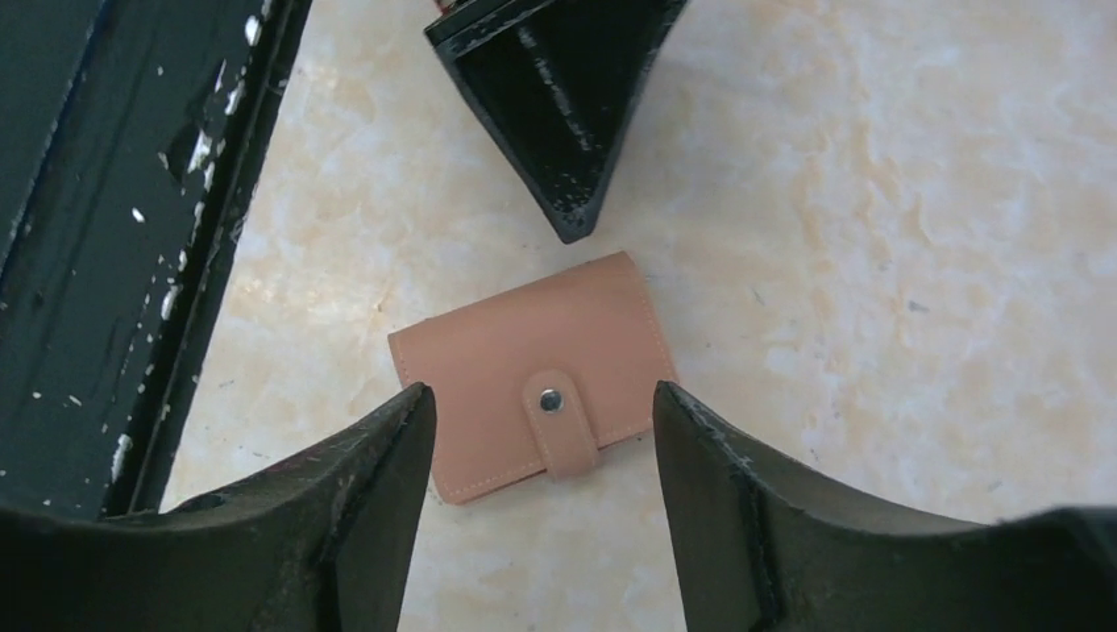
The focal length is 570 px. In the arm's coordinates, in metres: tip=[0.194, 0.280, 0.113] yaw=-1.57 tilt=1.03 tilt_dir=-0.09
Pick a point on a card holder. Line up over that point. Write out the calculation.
Card holder: pixel (540, 362)
Going straight down, the gripper lands at: (518, 401)
Error right in the picture ≈ 0.009 m
Error up in the picture ≈ 0.015 m
Picture right, in the arm's axes = (cos(yaw), sin(yaw)) = (cos(-1.57), sin(-1.57)) = (0.001, -1.000)
Picture up, in the arm's axes = (-sin(yaw), cos(yaw)) = (1.000, 0.001)
Move = error right × picture right + error up × picture up = 0.009 × (0.001, -1.000) + 0.015 × (1.000, 0.001) = (0.015, -0.009) m
New position = tip + move = (0.194, 0.280) + (0.015, -0.009) = (0.209, 0.271) m
Length of the move = √(0.015² + (-0.009)²) = 0.017 m
Already lined up (within 0.02 m)? 0.017 < 0.02, so yes
